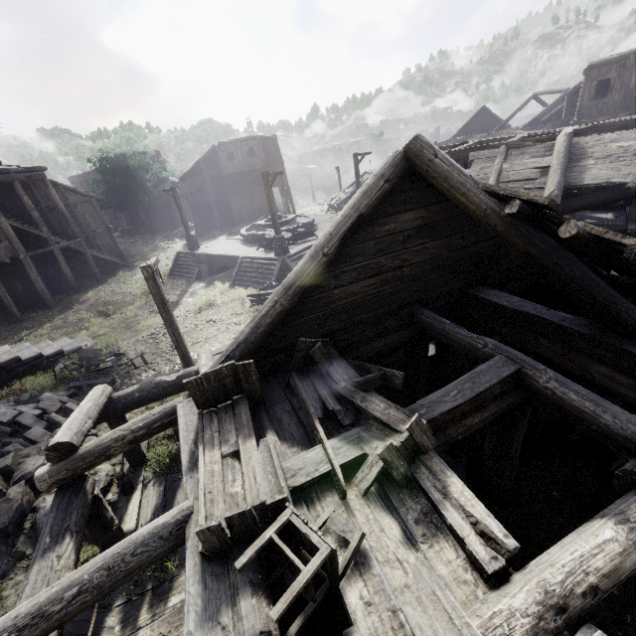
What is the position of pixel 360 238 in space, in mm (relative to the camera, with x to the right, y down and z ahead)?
(772, -1462, 5812)

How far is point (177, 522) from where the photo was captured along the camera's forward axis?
11.5 feet

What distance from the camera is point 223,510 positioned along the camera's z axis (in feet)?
11.0

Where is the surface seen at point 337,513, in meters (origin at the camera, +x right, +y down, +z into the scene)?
(0.21, 2.11, 3.44)

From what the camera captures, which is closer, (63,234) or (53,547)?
(53,547)

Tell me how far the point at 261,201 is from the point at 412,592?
41.3 m

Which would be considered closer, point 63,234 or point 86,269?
point 63,234

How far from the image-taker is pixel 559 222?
458 centimetres

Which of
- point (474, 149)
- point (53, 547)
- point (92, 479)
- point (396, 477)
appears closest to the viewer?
point (396, 477)

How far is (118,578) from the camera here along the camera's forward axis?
3.37 m

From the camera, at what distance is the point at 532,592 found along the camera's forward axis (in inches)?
95.7

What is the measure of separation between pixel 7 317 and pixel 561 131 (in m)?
33.9

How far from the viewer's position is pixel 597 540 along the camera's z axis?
265 centimetres

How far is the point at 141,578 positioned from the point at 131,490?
2106mm

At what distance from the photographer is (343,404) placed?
188 inches

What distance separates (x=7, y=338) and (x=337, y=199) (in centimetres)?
3552

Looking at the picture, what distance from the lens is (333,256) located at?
5480mm

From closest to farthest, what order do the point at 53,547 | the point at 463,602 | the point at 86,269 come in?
the point at 463,602 → the point at 53,547 → the point at 86,269

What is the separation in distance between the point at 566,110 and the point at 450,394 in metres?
28.7

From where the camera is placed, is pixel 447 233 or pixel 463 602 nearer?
pixel 463 602

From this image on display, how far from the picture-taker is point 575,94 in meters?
23.0

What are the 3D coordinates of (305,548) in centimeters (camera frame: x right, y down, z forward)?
(-12, 222, 307)

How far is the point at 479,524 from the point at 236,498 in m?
2.45
